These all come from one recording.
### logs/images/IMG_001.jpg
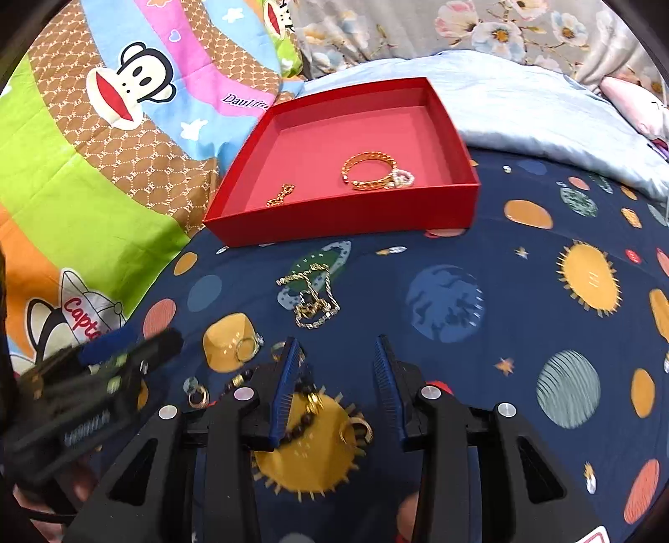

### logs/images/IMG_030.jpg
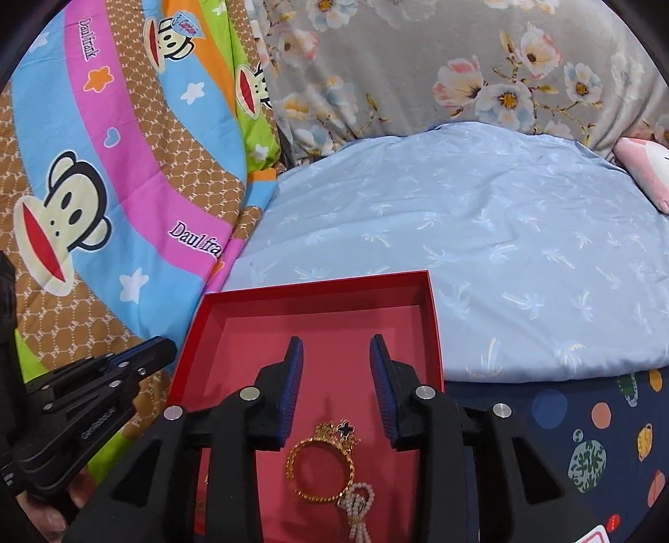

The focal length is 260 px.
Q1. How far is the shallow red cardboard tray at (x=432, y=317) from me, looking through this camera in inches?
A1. 7.4 inches

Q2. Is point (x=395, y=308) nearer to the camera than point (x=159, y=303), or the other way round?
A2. Point (x=395, y=308)

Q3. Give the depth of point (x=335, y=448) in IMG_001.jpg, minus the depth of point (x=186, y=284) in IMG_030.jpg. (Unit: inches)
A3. -8.5 inches

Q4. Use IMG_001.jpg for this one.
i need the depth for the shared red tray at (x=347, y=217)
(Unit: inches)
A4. 7.8 inches

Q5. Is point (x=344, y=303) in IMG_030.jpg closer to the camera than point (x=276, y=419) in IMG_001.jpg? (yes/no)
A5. No

